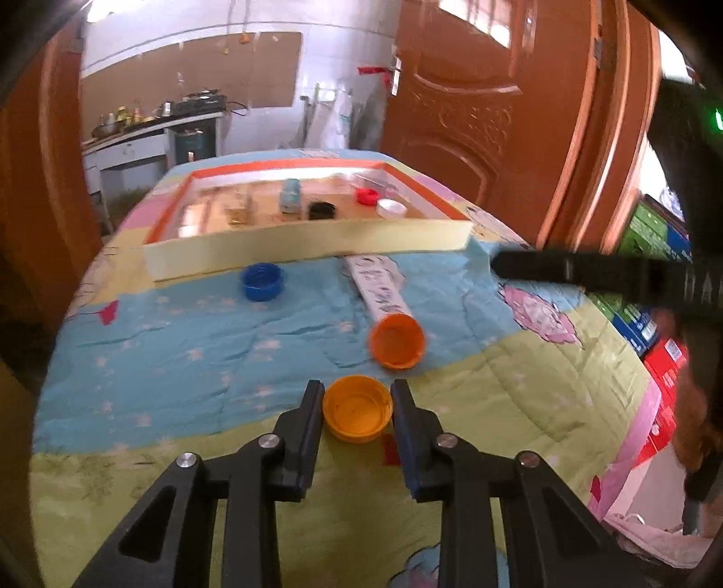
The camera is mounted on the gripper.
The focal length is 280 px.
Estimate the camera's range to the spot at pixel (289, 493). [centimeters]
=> About 6.5 centimeters.
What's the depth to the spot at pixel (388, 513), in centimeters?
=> About 9.6 centimeters.
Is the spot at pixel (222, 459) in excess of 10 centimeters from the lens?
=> Nope.
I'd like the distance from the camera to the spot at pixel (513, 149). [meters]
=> About 0.522 meters.
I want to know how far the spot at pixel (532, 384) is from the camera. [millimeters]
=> About 153 millimeters.
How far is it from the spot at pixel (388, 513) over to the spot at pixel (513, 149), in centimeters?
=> About 75.4 centimeters.
